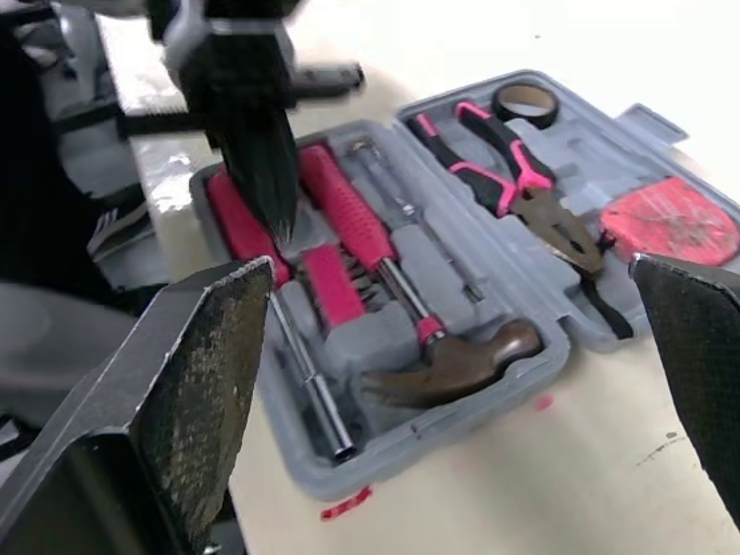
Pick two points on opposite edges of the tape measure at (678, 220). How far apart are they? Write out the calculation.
Physical span ≈ 6.5 cm
Endpoints: (601, 217), (736, 223)
Span in pixels = √((736 - 601)² + (223 - 217)²) = 135 px
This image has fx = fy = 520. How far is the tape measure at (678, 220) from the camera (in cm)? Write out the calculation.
Depth = focal length × physical span / span in pixels = 520 × 6.5 / 135 = 25.0 cm
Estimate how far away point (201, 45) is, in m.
0.230
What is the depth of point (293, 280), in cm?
24.3
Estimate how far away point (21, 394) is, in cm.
32.2
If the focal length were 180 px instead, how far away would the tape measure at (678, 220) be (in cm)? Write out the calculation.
Depth = focal length × physical span / span in pixels = 180 × 6.5 / 135 = 8.7 cm
